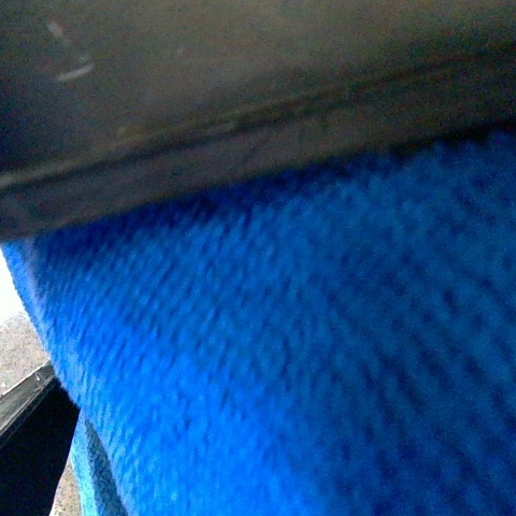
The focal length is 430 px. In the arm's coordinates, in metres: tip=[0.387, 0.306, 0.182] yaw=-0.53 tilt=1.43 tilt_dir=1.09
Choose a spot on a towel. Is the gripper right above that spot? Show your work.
Towel: at (324, 367)
Where the gripper would land: (250, 359)
Gap right in the picture ≈ 0.017 m
Gap up in the picture ≈ -0.031 m
Picture right, in the arm's axes = (cos(yaw), sin(yaw)) = (cos(-0.53), sin(-0.53)) = (0.863, -0.506)
Picture up, in the arm's axes = (-sin(yaw), cos(yaw)) = (0.506, 0.863)
Move = gap right × picture right + gap up × picture up = 0.017 × (0.863, -0.506) + (-0.031) × (0.506, 0.863) = (-0.001, -0.035) m
New position = tip + move = (0.387, 0.306) + (-0.001, -0.035) = (0.386, 0.271) m
Length of the move = √((-0.001)² + (-0.035)²) = 0.035 m
Lined up (within 0.02 m)? 0.035 ≥ 0.02, so no
